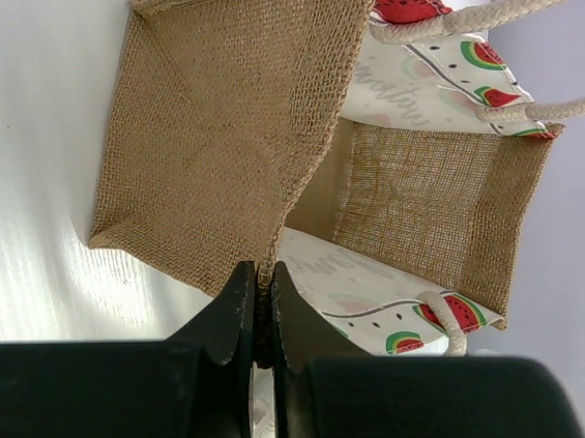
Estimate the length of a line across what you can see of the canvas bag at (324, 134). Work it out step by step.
True size ≈ 25.4 cm
Opposite edges: (111, 120), (548, 150)
Size in pixels = √((548 − 111)² + (150 − 120)²) = 438 px
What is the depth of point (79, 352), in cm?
3.4
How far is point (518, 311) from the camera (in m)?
0.611
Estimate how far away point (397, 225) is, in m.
0.299
